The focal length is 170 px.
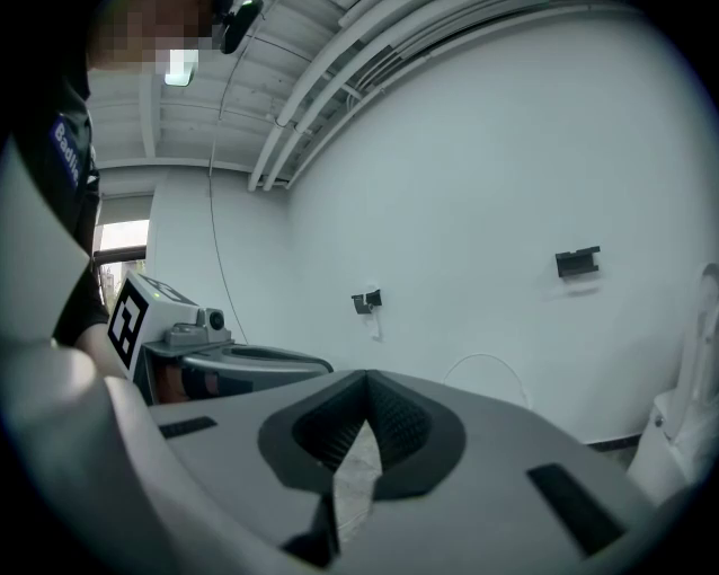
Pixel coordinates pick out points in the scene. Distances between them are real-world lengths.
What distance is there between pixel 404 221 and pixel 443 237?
251mm

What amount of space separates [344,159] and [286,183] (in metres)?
0.96

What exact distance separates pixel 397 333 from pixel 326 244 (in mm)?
928

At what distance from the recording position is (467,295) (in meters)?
0.74

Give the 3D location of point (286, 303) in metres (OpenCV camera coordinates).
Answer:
(-0.770, 0.174, 1.722)

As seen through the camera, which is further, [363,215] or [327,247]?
[327,247]

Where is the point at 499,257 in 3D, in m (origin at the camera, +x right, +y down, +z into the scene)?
(0.619, -0.130, 0.614)

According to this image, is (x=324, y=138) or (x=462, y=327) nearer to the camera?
(x=462, y=327)

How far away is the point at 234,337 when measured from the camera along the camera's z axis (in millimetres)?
1334

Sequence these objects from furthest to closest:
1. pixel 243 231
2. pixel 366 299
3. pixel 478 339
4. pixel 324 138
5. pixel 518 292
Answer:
pixel 243 231 > pixel 324 138 > pixel 366 299 > pixel 478 339 > pixel 518 292

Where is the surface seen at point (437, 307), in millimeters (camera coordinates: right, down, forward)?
(414, 105, 846)

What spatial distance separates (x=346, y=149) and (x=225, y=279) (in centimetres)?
156.4

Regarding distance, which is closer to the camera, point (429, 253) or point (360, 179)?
point (429, 253)

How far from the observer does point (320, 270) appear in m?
1.52

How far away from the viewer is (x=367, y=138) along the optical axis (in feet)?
3.30

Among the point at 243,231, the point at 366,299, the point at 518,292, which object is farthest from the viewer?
the point at 243,231

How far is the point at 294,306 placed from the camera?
177.2 centimetres

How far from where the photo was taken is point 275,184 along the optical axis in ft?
5.58

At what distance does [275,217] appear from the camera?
1.77 meters

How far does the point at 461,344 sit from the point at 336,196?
1.36 m

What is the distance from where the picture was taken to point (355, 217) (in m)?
1.17

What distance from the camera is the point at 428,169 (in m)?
0.78

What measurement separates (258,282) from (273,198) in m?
1.02
